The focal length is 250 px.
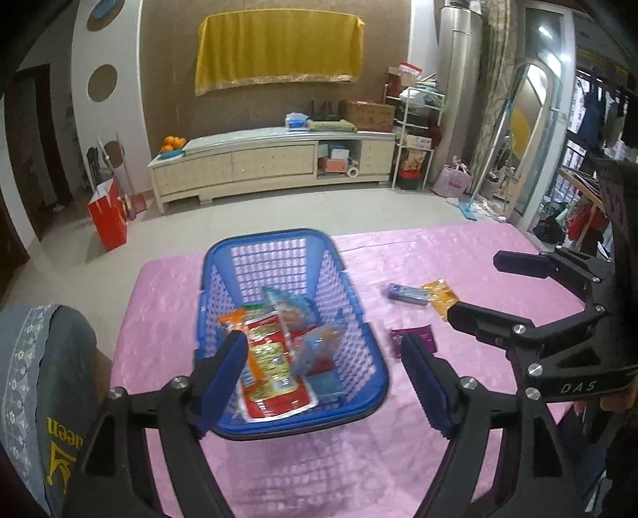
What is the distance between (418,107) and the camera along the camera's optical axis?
4.341 feet

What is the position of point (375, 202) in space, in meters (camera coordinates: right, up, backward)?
(0.347, 0.431, -1.545)

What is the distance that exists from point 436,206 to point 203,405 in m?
1.82

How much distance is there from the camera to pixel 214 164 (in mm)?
1284

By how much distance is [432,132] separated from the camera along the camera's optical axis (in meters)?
1.43

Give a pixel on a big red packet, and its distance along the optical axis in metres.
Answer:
(275,383), 0.247 metres

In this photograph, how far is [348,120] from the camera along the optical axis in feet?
4.84

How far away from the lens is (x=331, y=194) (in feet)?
5.17

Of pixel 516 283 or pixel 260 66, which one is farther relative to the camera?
pixel 260 66

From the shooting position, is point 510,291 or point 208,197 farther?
point 208,197

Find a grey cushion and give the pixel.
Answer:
[52,379]

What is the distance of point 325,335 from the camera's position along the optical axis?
247mm

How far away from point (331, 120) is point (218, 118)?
79.3 centimetres

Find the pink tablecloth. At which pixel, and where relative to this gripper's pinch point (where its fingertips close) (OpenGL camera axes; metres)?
(479, 255), offset (0.394, 0.065, -0.396)

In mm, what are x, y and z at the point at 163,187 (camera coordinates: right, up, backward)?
(-1020, 512, -1257)

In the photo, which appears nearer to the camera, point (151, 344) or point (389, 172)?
point (151, 344)

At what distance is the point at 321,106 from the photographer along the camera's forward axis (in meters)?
1.48

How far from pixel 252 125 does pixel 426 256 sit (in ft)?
5.16

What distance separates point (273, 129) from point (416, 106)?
995 mm

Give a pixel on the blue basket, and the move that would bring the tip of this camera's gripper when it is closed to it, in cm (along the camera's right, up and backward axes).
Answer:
[351,319], offset (3.1, -2.1, -12.7)

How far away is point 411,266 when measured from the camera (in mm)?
483
